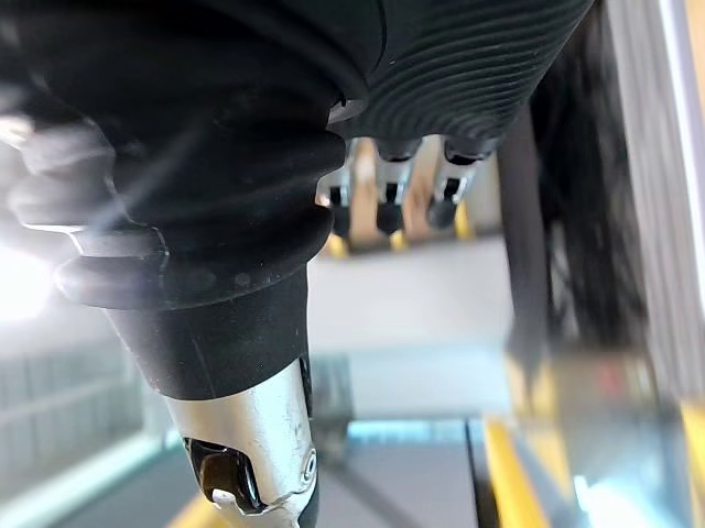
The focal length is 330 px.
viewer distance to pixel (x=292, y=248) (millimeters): 60
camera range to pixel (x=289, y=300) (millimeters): 71
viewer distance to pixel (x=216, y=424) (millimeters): 76
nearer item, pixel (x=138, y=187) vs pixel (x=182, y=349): pixel (x=138, y=187)
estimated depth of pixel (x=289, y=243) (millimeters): 60
